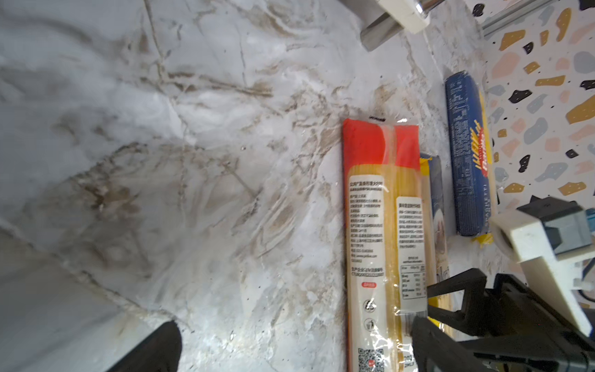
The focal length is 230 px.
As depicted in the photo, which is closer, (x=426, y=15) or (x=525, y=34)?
(x=426, y=15)

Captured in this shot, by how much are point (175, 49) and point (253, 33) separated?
6.7 centimetres

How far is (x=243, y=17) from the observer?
19.5cm

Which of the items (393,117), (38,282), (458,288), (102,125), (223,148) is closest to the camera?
(38,282)

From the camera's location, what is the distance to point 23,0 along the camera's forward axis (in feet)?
0.391

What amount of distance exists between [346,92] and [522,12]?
70.8cm

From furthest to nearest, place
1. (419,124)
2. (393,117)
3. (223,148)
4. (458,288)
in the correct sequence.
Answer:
(419,124) > (393,117) > (458,288) > (223,148)

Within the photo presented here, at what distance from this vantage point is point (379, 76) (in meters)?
0.311

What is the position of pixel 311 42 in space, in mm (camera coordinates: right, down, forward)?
(14, -132, 240)

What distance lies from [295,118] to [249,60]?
0.057 metres

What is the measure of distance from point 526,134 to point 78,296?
0.884 meters

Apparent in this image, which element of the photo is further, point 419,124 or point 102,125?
point 419,124

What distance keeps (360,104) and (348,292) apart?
19.5 cm

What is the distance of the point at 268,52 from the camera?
205 mm

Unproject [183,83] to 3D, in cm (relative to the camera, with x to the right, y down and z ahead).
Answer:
(-7.6, -6.3, 15.9)

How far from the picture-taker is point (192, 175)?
0.155 metres

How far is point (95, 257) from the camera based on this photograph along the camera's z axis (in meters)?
0.120

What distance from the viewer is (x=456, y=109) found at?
42.4cm

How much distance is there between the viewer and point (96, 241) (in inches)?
4.76

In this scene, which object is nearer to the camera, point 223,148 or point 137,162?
point 137,162

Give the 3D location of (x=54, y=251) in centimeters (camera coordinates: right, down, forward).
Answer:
(-11.8, 3.0, 11.1)

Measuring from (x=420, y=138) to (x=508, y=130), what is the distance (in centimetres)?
48.0

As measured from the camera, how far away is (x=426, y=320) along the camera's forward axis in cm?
8.7
